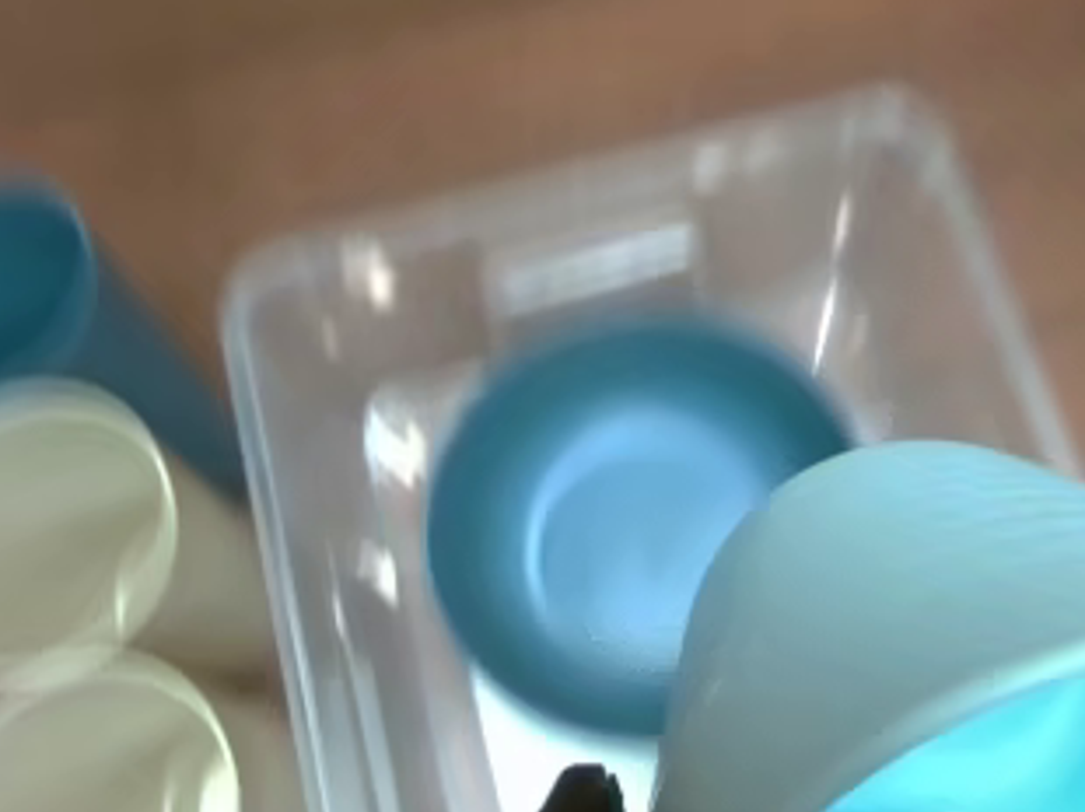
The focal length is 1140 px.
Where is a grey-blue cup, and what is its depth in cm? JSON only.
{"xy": [631, 435], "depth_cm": 48.7}
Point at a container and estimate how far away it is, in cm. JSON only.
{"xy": [785, 222], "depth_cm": 46.5}
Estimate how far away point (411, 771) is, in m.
0.486
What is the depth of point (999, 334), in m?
0.403
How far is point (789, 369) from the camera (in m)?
0.443
